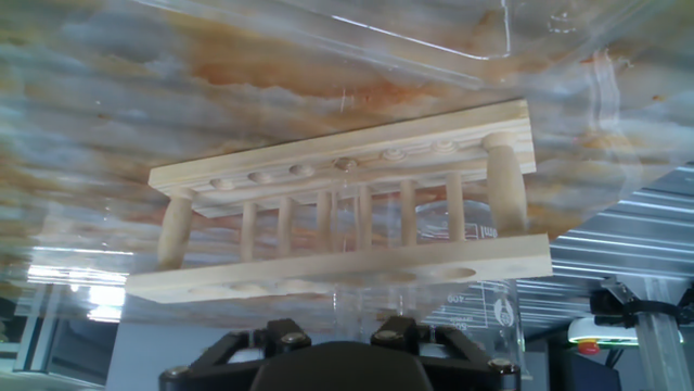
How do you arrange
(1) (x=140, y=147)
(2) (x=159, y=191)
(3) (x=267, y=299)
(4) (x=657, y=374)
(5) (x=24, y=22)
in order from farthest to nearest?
(3) (x=267, y=299) > (4) (x=657, y=374) > (2) (x=159, y=191) > (1) (x=140, y=147) > (5) (x=24, y=22)

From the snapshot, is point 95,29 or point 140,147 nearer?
point 95,29

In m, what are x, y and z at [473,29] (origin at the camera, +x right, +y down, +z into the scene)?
(0.051, -0.067, 0.205)

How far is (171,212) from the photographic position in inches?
12.58

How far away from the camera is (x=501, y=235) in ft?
0.746

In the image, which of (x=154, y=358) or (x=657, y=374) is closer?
(x=657, y=374)

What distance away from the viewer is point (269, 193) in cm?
33.0

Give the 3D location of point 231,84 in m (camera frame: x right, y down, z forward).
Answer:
(-0.058, -0.052, 0.241)

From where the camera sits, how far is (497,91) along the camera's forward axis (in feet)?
0.795

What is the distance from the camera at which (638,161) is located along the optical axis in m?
0.303

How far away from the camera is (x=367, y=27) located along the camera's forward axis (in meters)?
0.204

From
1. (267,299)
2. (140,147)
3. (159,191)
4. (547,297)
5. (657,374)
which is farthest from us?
(267,299)

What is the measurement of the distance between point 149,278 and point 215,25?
0.159 metres

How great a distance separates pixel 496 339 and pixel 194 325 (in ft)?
2.248

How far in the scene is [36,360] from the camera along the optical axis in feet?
2.889

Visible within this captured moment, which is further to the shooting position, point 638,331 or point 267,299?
point 267,299

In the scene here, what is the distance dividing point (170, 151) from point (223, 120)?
5.5 cm

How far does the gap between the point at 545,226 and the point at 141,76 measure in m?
0.323

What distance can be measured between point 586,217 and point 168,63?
0.323 metres

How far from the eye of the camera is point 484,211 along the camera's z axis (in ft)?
1.182

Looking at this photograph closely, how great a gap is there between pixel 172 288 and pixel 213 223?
0.138 metres

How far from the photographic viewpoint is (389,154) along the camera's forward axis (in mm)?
276

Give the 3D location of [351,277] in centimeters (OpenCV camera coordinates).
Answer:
(0.1, 4.1, 23.1)
